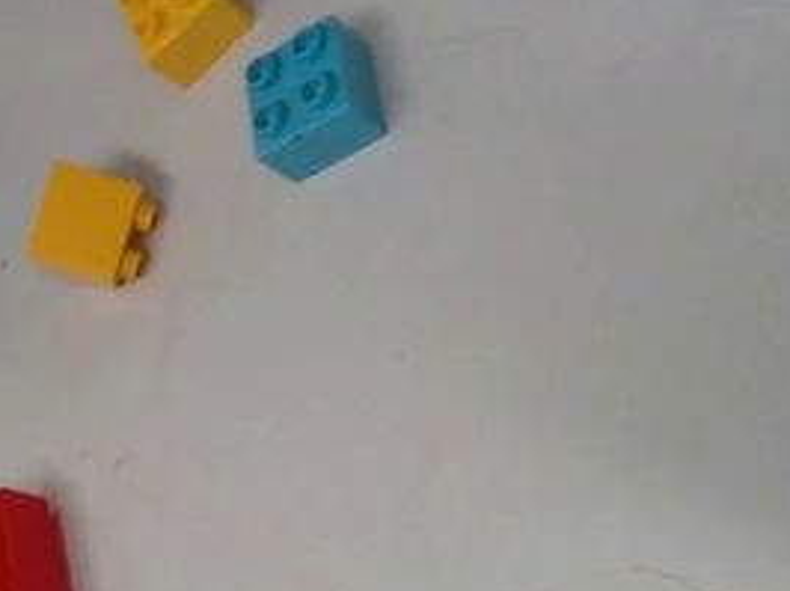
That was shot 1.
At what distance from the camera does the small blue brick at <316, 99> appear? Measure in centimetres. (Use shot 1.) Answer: 30.7 centimeters
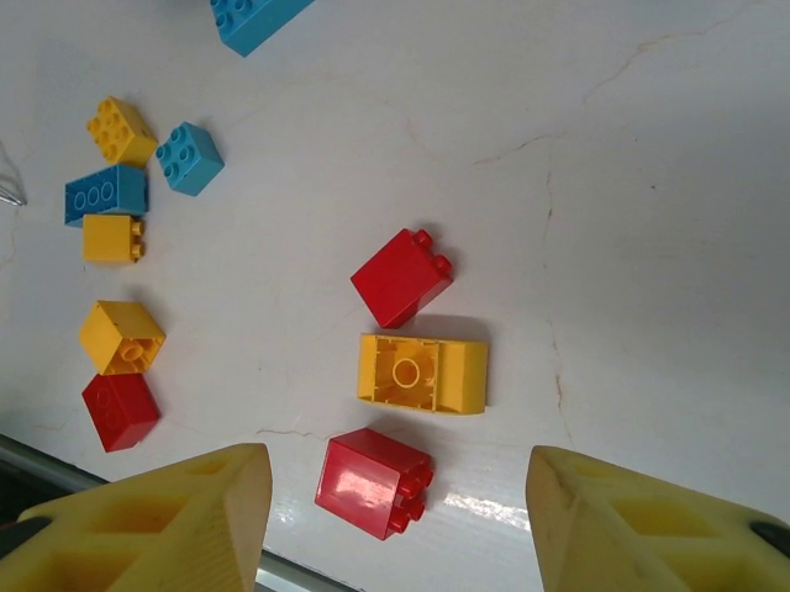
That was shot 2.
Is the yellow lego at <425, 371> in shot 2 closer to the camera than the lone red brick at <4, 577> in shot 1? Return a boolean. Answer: True
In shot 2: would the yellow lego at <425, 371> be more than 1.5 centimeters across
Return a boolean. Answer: True
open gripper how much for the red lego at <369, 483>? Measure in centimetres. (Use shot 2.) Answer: 5.0 centimeters
